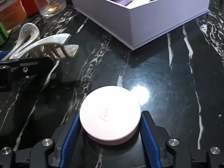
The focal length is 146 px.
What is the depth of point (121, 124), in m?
0.10
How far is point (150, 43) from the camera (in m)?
0.20
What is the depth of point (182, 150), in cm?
6.7
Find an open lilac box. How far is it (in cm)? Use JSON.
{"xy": [161, 18], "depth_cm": 18.0}
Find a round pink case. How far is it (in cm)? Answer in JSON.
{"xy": [110, 118], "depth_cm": 10.7}
